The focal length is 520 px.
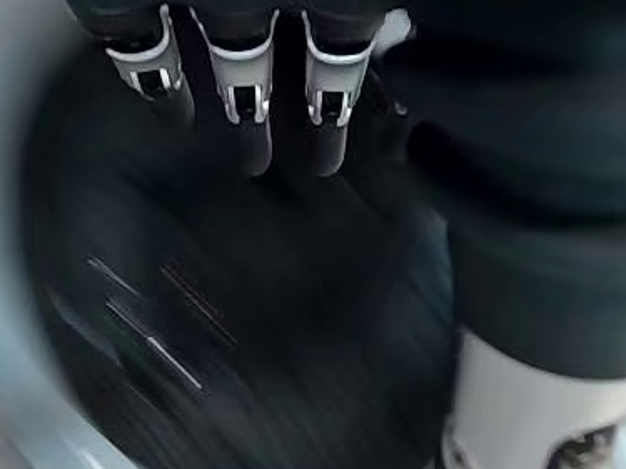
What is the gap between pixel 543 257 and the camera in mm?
78

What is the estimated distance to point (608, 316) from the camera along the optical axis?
127mm

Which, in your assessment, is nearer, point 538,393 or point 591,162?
point 591,162

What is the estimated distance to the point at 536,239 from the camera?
101 millimetres

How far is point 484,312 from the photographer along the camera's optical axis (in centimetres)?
15.9

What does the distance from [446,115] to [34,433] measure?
0.68 metres

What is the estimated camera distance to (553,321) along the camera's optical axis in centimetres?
14.3

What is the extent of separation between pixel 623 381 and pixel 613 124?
125mm

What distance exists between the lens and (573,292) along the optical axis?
8.6 centimetres

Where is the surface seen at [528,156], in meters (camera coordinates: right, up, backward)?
(0.026, 0.010, -0.065)

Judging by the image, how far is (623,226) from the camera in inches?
2.93

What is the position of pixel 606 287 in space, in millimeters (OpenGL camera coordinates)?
(49, -9, -88)

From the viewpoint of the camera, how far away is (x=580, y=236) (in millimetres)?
73

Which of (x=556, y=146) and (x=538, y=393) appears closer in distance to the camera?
(x=556, y=146)

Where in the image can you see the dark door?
(209, 344)

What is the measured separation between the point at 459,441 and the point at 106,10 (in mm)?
211

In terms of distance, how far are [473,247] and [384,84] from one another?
0.169 feet

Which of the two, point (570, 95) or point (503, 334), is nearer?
point (570, 95)
